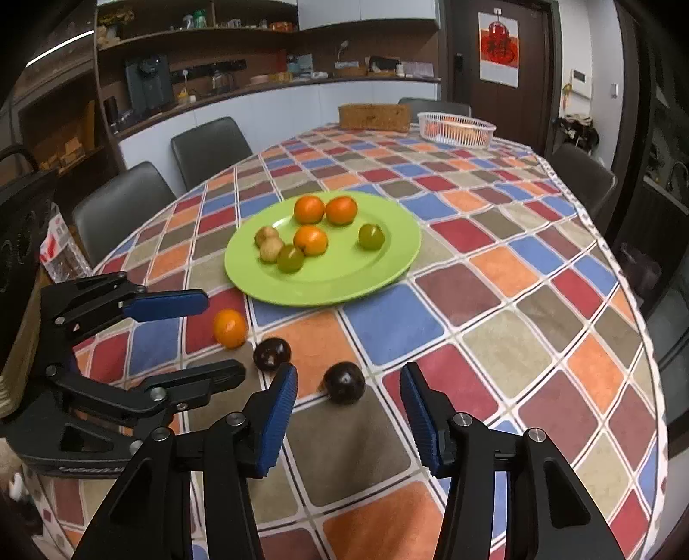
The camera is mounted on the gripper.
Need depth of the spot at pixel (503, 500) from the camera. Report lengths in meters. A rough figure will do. 0.11
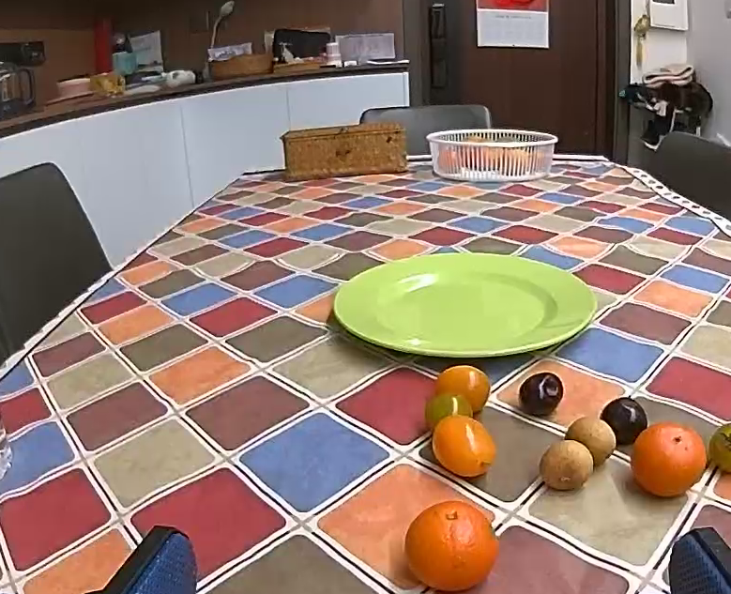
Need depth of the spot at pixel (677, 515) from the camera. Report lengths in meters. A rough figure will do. 0.25
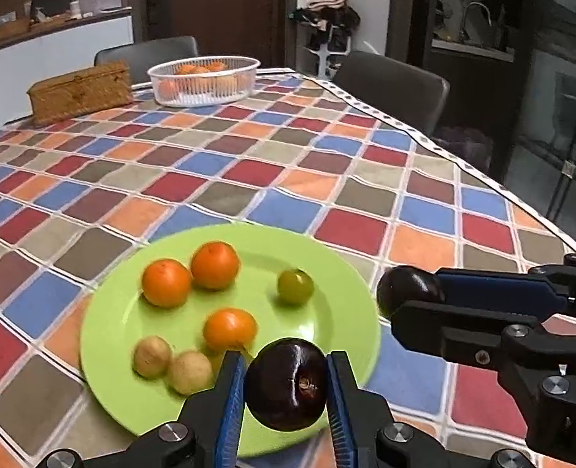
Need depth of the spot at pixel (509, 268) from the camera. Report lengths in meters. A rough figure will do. 0.35
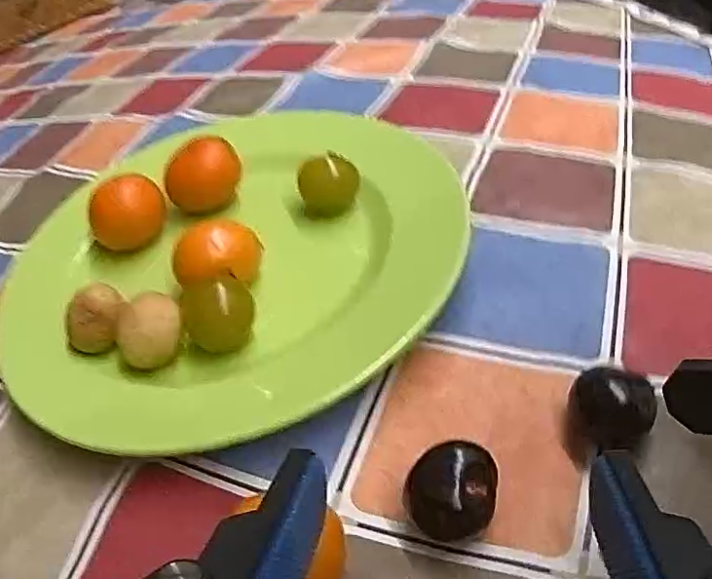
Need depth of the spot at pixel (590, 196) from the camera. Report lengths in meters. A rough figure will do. 0.27
